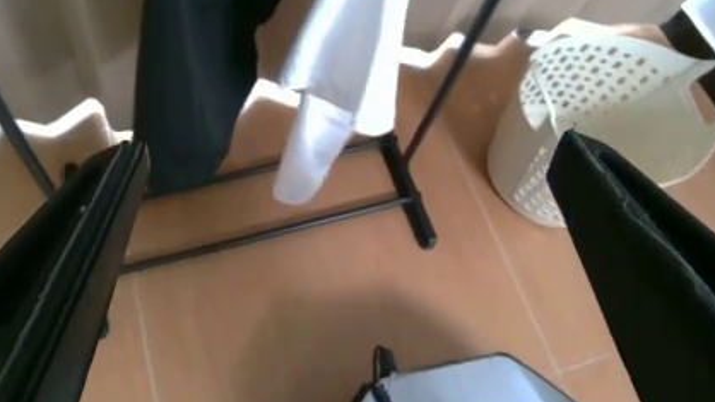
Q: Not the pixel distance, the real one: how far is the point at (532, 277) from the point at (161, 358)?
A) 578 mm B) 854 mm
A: B) 854 mm
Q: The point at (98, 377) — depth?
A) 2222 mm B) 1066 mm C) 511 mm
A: B) 1066 mm
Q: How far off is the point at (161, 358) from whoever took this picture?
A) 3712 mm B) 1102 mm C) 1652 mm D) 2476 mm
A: B) 1102 mm
